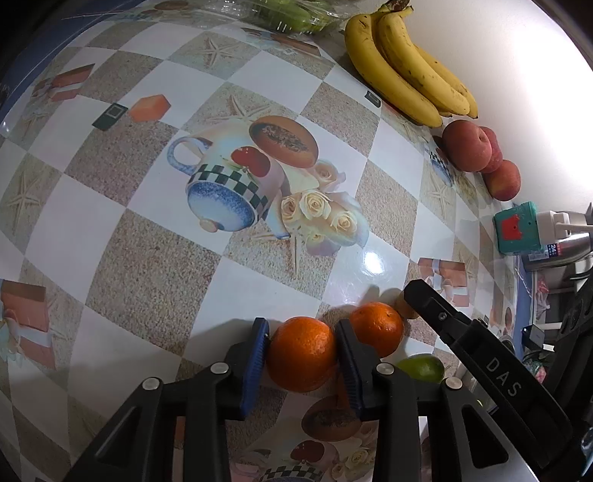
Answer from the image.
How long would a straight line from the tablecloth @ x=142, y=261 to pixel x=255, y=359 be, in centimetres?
8.3
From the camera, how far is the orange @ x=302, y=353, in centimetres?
9.5
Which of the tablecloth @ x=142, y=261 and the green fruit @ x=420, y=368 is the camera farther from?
green fruit
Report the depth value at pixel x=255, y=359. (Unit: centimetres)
8.1
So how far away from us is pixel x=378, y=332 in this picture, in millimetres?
121
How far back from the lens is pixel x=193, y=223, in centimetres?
12.4
